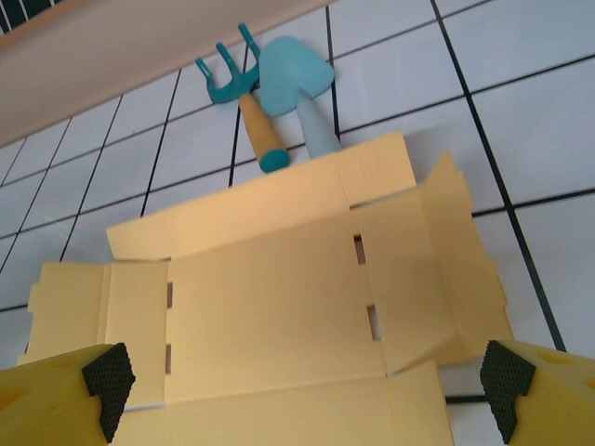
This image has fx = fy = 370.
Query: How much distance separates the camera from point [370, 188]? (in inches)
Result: 8.9 in
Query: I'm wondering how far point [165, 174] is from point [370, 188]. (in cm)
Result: 23.1 cm
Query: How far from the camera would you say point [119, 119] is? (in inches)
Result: 18.5 in
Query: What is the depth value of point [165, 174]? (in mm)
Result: 371 mm
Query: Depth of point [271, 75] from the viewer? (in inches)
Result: 13.9 in
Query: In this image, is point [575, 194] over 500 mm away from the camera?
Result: no
